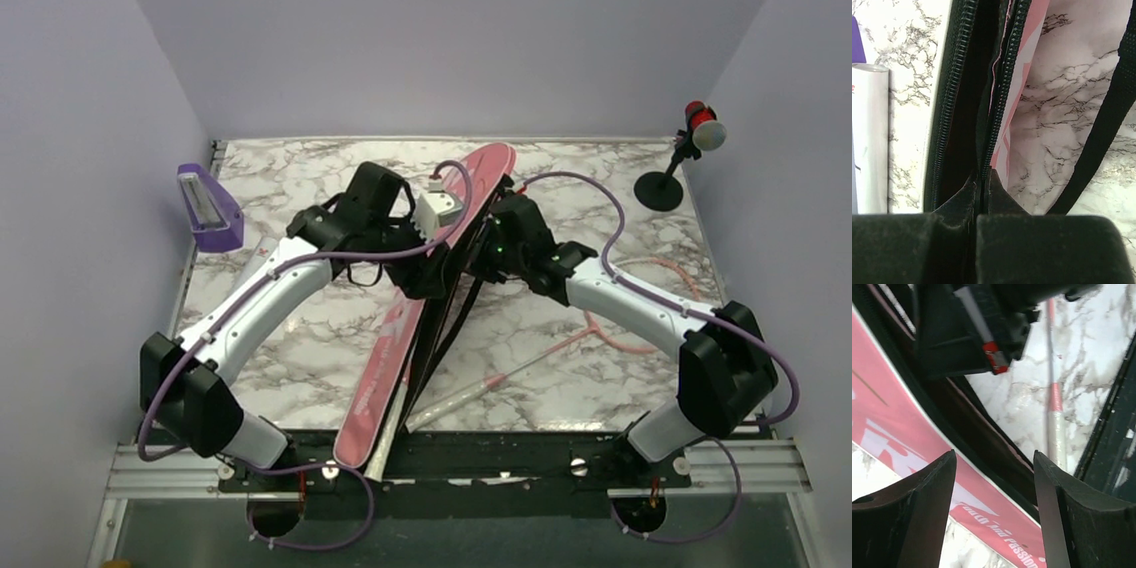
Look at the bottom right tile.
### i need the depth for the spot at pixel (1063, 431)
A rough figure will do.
Around 14 inches.

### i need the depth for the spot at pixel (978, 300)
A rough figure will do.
Around 4 inches.

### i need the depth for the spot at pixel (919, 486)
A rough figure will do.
Around 4 inches.

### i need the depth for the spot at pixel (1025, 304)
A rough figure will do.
Around 5 inches.

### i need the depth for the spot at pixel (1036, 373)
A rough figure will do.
Around 14 inches.

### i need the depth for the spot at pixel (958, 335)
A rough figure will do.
Around 6 inches.

